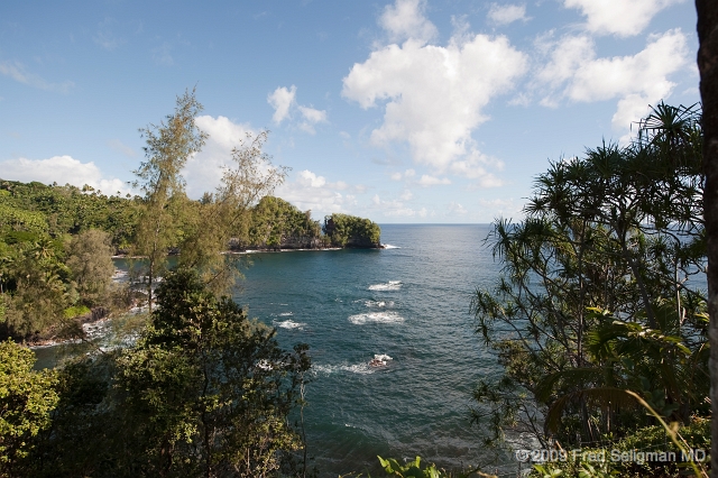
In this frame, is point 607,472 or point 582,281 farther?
point 582,281

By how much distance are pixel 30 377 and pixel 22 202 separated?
291 ft

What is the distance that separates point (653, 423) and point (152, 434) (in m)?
9.97

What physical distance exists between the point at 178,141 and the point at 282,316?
21388 millimetres

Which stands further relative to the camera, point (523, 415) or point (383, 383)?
point (383, 383)

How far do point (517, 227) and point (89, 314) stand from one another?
1313 inches

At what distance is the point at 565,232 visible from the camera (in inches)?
304

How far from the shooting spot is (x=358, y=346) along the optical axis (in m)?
23.7

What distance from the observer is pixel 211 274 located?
39.3 ft

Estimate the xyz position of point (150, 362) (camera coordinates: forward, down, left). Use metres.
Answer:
(7.47, 2.57, 4.32)

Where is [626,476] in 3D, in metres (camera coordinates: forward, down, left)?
(3.39, 2.23, -2.52)

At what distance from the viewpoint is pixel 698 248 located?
6637 millimetres

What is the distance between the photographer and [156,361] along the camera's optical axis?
7.48m

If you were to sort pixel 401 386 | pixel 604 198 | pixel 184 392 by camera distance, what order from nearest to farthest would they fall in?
pixel 604 198 < pixel 184 392 < pixel 401 386

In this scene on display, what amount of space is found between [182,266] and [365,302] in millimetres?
26803

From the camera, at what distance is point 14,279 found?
30.2m

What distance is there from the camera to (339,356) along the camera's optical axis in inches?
866

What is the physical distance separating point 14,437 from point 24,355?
54.3 inches

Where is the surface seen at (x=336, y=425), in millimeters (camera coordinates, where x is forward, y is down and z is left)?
(15344, 7960, 980)

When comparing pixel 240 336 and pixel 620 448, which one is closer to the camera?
pixel 620 448

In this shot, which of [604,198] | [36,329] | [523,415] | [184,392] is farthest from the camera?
[36,329]

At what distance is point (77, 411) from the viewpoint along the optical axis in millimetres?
7312

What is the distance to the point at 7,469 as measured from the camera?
627 cm
